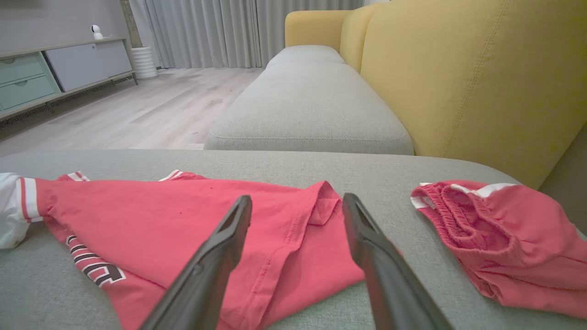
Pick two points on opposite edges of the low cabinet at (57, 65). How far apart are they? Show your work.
Physical span ≈ 37.1 cm
Edges: (52, 46), (67, 95)
Span in pixels = √((67 - 52)² + (95 - 46)²) = 51 px
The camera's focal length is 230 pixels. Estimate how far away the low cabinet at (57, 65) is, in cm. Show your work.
Depth = focal length × physical span / span in pixels = 230 × 37.1 / 51 = 167.3 cm
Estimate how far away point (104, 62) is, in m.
2.146
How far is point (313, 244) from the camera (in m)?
0.222
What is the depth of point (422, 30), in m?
0.597
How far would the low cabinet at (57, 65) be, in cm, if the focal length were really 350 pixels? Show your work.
Depth = focal length × physical span / span in pixels = 350 × 37.1 / 51 = 254.6 cm
